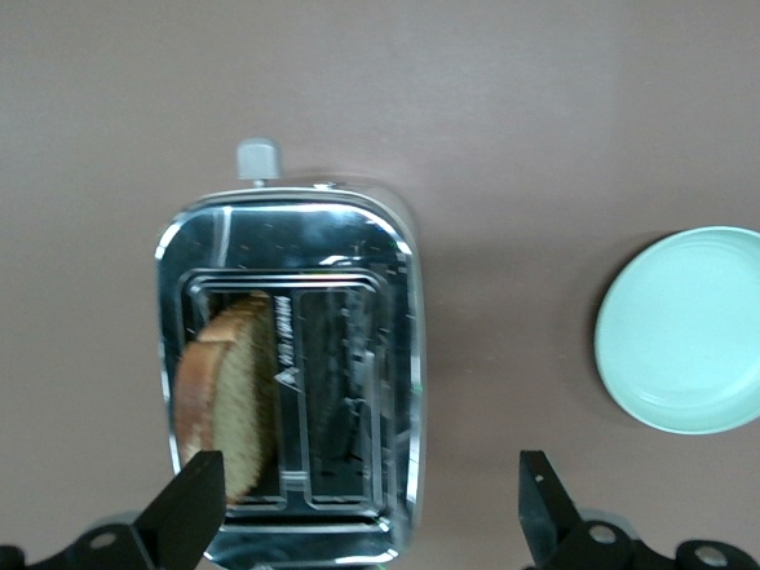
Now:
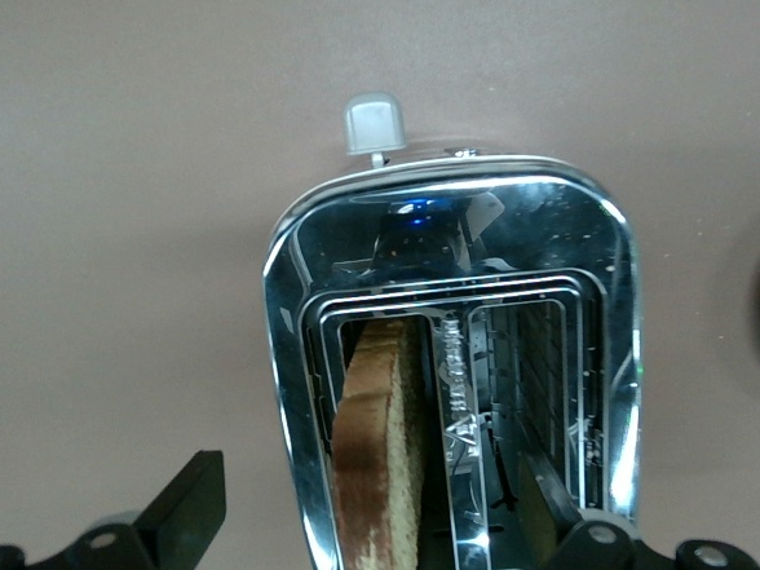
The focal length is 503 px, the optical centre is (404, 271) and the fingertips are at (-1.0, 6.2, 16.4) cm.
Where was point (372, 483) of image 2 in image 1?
[199, 393]
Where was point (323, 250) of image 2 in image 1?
[199, 241]
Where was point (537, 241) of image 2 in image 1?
[341, 248]
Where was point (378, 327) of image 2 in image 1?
[244, 303]
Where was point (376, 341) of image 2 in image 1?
[237, 311]
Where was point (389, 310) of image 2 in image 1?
[242, 287]
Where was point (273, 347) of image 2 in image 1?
[159, 305]
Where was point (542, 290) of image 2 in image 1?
[346, 283]
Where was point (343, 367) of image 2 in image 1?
[205, 324]
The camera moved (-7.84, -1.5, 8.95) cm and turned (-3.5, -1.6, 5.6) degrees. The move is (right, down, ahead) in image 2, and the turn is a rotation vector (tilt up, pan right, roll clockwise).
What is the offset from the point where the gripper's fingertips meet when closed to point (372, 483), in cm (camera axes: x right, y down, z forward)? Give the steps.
In image 1: (199, 393)
Lens distortion: small
Without the rotation = (199, 393) rotated by (3.5, 1.6, -5.6) degrees = (229, 378)
Disparity in x = 229 − 372 = -143 px
Pixels from centre = 229 − 404 = -175 px
Depth = (focal length × move right − pixels from centre × move ahead) / disparity = (503 × (-7.84) − (-175) × 8.95) / (-143) = (-3943.52 − (-1566.25)) / (-143) = -2377.27 / (-143) = 16.6 cm
Right of the camera = (x − centre x) × depth / focal length = (372 − 404) × 16.6 / 503 = -1.1 cm
Down from the camera = (y − centre y) × depth / focal length = (483 − 271) × 16.6 / 503 = 7.0 cm
Offset = (right, down, depth) − fingertips = (-1.1, 7.0, 16.6) − (-1.0, 6.2, 16.4) = (-0.1, 0.8, 0.2) cm
Between the fingers? yes
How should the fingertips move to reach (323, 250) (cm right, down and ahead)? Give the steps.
In image 1: (199, 241)
Lens distortion: small
Without the rotation = (199, 241) rotated by (3.5, 1.6, -5.6) degrees = (211, 230)
Disparity in x = 211 − 323 = -112 px
Pixels from centre = 211 − 404 = -193 px
Depth = (focal length × move right − pixels from centre × move ahead) / disparity = (503 × (-7.84) − (-193) × 8.95) / (-112) = (-3943.52 − (-1727.35)) / (-112) = -2216.17 / (-112) = 19.8 cm
Right of the camera = (x − centre x) × depth / focal length = (323 − 404) × 19.8 / 503 = -3.2 cm
Down from the camera = (y − centre y) × depth / focal length = (250 − 271) × 19.8 / 503 = -0.8 cm
Offset = (right, down, depth) − fingertips = (-3.2, -0.8, 19.8) − (-1.0, 6.2, 16.4) = (-2.2, -7.0, 3.4) cm
Between the fingers? no
